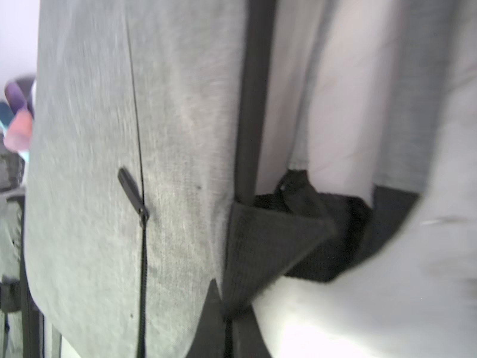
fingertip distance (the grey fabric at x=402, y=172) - 8 cm
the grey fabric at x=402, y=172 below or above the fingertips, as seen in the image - above
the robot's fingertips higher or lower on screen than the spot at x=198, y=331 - higher
